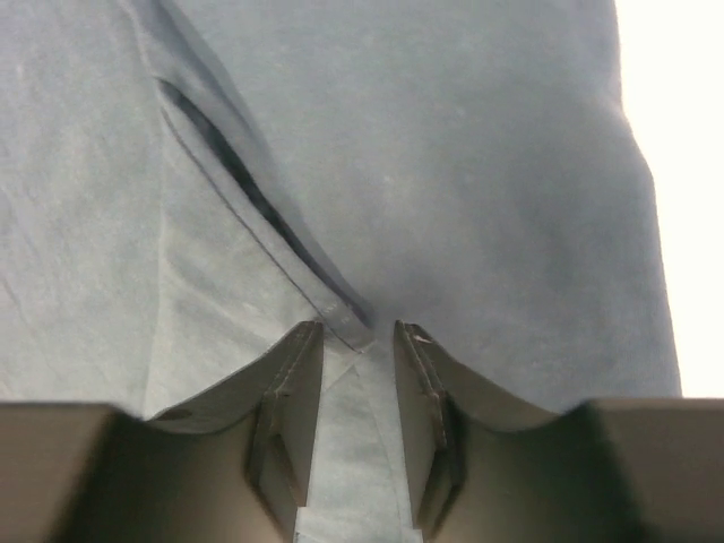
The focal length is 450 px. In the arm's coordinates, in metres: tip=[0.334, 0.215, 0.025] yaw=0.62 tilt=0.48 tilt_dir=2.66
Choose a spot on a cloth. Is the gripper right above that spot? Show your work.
Cloth: pixel (438, 149)
Spot straight below the gripper: (356, 314)
Error right in the image: about 0.024 m
Error up in the image: about 0.056 m
Image right, in the arm's axes = (cos(yaw), sin(yaw)) = (cos(0.62), sin(0.62)) = (0.814, 0.581)
Image up, in the arm's axes = (-sin(yaw), cos(yaw)) = (-0.581, 0.814)
Move = error right * image right + error up * image up = 0.024 * (0.814, 0.581) + 0.056 * (-0.581, 0.814) = (-0.013, 0.060) m
New position = tip + move = (0.334, 0.215) + (-0.013, 0.060) = (0.321, 0.275) m
Distance to move = sqrt((-0.013)^2 + 0.060^2) = 0.061 m
Lined up (within 0.02 m)? 0.061 >= 0.02, so no
